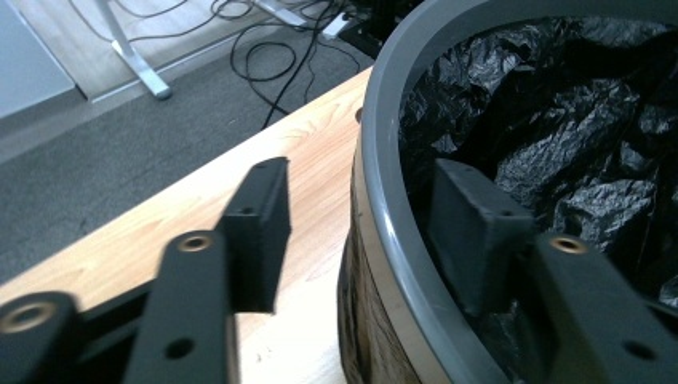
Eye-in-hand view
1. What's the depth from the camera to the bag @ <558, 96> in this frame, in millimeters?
196
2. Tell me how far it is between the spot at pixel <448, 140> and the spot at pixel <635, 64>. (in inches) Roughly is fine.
5
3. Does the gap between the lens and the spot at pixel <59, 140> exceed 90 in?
nope
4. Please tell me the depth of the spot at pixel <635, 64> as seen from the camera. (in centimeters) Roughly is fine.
19
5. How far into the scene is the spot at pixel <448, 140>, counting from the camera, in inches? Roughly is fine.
7
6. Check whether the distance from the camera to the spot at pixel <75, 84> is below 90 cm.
nope
